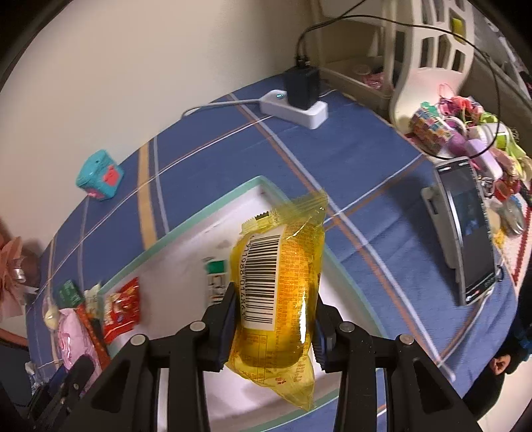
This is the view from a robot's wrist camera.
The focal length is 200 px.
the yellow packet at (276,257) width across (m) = 0.04
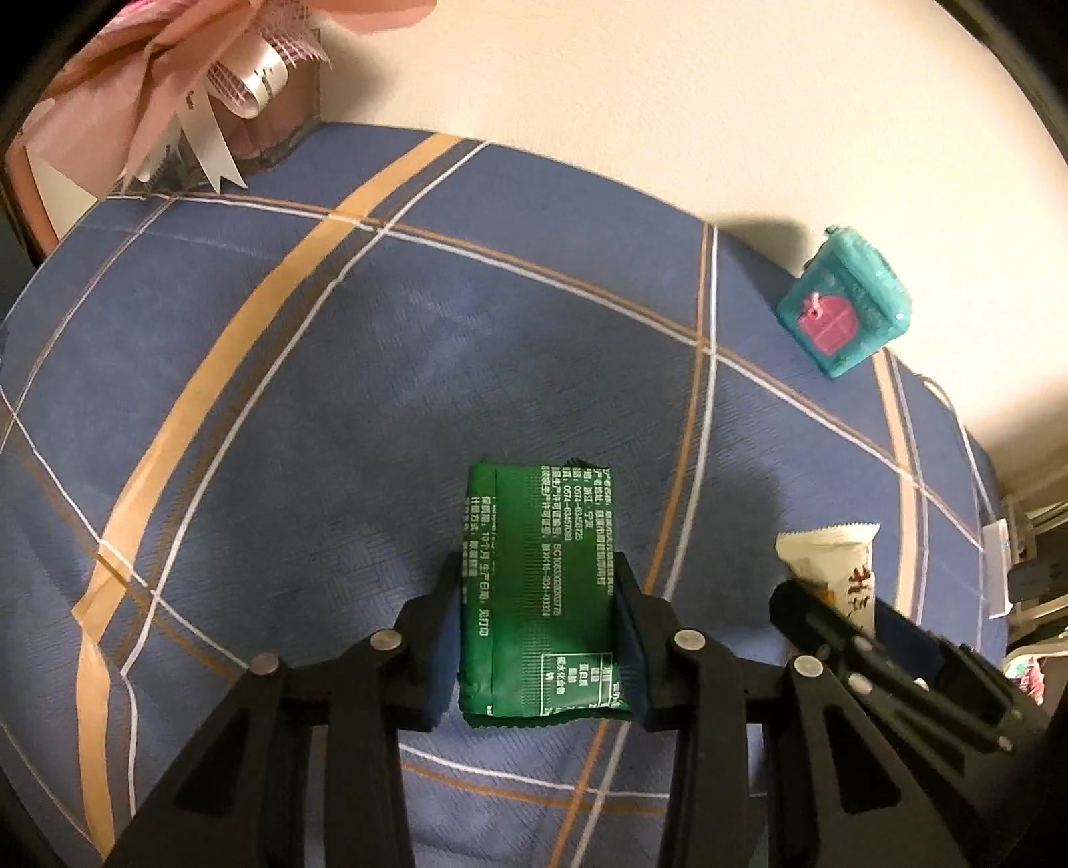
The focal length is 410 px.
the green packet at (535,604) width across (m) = 0.04
